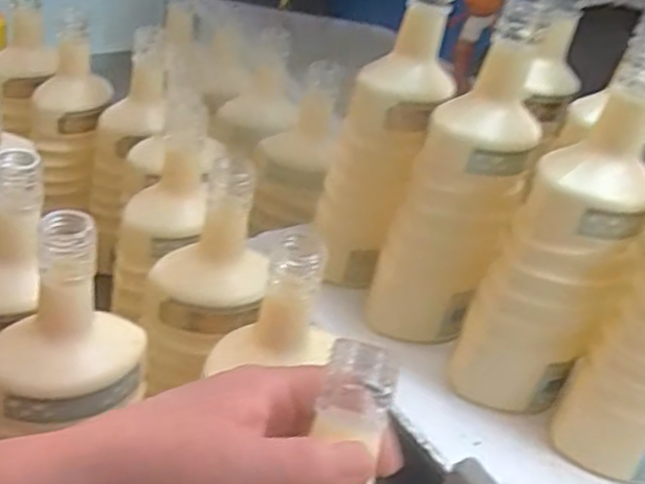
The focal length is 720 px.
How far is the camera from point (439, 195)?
508 mm

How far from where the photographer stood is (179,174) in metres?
0.551

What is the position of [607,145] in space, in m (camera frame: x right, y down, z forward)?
(0.173, -0.060, 0.458)

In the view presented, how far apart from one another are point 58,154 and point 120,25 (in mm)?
610

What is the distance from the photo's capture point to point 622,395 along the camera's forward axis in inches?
18.44

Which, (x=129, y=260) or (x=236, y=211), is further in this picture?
(x=129, y=260)

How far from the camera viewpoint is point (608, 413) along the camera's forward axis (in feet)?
1.569

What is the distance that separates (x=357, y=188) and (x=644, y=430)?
0.253 metres

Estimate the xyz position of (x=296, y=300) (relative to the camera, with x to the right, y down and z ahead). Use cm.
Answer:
(-1.6, 3.2, 40.7)

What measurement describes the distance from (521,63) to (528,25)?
28 mm

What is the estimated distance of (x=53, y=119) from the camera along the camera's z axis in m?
0.671

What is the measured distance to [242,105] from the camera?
0.751 m

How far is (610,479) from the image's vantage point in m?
0.495

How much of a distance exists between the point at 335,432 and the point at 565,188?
0.229 meters

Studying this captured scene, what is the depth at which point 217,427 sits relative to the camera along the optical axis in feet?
0.943

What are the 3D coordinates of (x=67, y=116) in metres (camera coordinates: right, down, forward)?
(-0.248, -0.122, 0.674)

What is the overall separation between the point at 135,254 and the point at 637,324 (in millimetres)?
349

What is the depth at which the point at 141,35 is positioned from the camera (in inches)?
26.30

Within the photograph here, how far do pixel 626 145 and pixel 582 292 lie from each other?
0.310 ft

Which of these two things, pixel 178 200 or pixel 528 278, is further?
pixel 178 200
